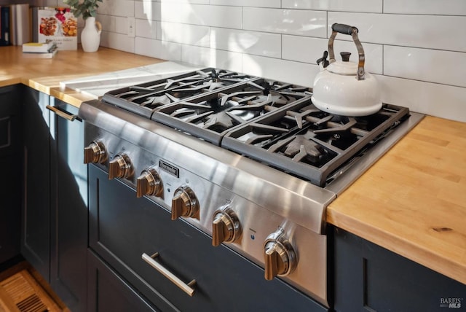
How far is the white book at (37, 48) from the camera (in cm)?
205.1
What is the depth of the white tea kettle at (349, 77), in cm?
105.0
